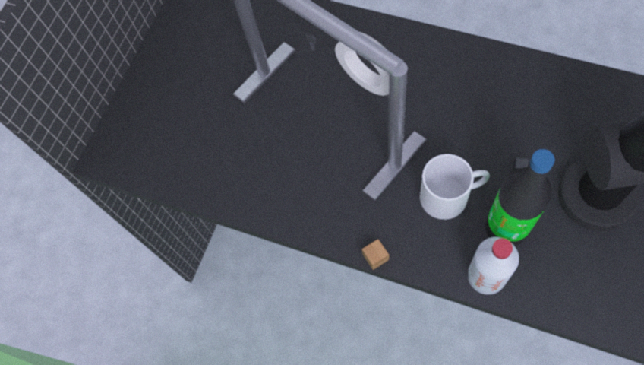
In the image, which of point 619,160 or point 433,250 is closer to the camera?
point 619,160

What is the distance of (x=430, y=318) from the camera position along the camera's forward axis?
2001 millimetres

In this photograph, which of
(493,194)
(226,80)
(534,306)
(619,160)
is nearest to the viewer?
(619,160)

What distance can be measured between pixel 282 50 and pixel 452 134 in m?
0.398

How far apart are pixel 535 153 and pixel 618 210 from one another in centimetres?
33.3

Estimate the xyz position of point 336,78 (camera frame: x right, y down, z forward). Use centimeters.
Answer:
(2.9, -21.4, 133.0)

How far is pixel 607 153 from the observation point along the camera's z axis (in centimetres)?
96.5

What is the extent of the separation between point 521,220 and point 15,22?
2.862 ft

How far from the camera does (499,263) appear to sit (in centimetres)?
100.5

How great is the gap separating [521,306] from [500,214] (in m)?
0.184

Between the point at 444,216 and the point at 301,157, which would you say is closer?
the point at 444,216

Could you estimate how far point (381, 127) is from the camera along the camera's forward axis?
127.7cm

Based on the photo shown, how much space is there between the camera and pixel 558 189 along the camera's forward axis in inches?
46.66

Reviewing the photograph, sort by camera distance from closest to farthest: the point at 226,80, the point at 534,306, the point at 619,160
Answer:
the point at 619,160, the point at 534,306, the point at 226,80

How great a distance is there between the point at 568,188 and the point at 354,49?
0.495m

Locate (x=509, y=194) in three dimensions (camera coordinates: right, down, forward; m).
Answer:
(0.288, 0.018, 0.991)

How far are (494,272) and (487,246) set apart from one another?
0.137 ft

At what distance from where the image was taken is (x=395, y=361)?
6.433 feet

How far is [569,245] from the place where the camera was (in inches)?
45.36

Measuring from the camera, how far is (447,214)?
3.826ft

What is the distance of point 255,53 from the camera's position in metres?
1.258

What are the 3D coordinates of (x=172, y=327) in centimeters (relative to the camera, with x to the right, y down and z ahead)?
(-47.9, 46.4, 206.4)

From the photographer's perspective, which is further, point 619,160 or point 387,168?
point 387,168
